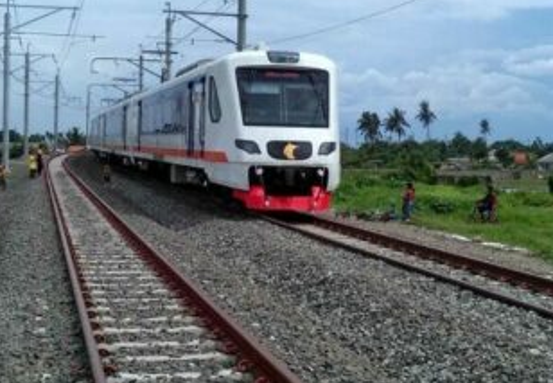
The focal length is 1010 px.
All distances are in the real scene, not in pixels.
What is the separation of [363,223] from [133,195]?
28.0 ft

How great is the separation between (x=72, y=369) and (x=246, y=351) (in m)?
1.30

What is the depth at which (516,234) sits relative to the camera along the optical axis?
72.1 feet

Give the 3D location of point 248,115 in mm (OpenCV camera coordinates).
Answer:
(-525, -1421, 19052)

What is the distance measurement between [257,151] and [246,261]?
17.6 feet

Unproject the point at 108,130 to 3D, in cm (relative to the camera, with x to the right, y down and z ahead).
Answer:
(-767, -279, 4606)

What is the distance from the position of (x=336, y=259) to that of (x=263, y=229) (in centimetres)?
410

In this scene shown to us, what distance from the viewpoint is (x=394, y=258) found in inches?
553

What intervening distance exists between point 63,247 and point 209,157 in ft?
20.4

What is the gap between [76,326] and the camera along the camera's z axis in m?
9.03

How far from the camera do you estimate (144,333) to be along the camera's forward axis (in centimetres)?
879

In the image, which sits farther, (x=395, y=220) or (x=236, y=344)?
(x=395, y=220)

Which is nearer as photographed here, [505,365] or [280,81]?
[505,365]

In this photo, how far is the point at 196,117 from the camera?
72.8 ft

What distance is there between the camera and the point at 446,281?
11748 millimetres

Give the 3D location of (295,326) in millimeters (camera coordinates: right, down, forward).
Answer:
(168, 1212, 9257)

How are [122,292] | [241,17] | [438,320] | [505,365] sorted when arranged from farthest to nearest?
[241,17] > [122,292] > [438,320] > [505,365]

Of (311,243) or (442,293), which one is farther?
(311,243)

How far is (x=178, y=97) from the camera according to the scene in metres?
24.6

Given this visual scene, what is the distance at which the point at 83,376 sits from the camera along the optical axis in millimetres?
7198

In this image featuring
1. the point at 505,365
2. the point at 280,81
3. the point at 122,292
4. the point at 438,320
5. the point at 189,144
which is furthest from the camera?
the point at 189,144

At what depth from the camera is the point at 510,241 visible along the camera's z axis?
65.8 feet

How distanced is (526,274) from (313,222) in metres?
7.98
